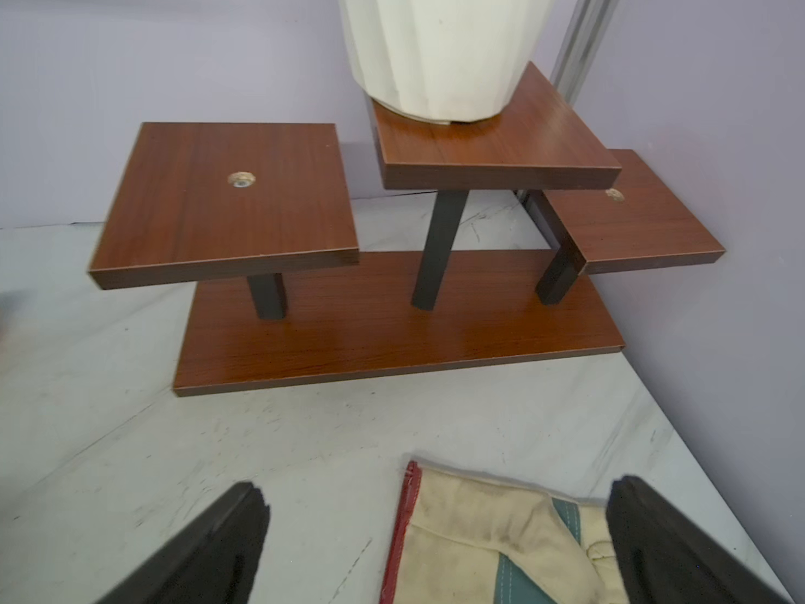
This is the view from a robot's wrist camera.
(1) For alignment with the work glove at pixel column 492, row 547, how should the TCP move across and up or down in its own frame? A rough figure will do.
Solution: Shift 5 cm right and 21 cm down.
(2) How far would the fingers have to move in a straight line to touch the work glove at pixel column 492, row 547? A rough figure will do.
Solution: Estimated at 24 cm.
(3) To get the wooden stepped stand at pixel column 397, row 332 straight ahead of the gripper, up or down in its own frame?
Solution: Shift down.
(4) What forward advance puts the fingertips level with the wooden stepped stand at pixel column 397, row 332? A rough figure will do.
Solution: Close to 27 cm.
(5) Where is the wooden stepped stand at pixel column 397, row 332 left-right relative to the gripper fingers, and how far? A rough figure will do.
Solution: It comes to 4 cm left.
